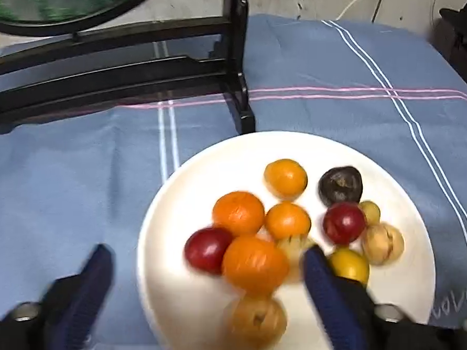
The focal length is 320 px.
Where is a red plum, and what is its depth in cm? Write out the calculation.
Location: (208, 249)
Edge pixels: (198, 271), (214, 227)
Span in pixels = √((214 - 198)² + (271 - 227)²) = 47 px
Real span ≈ 3.5 cm
Depth = focal length · real span / span in pixels = 320 · 3.5 / 47 = 23.8 cm
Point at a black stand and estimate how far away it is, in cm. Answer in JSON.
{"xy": [102, 78], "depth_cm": 34.4}
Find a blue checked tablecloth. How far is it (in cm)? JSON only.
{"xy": [39, 209], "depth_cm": 28.8}
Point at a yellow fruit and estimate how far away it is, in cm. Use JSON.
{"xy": [349, 265], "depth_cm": 21.8}
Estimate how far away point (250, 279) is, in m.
0.20
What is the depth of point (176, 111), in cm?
38.2
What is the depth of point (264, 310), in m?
0.20
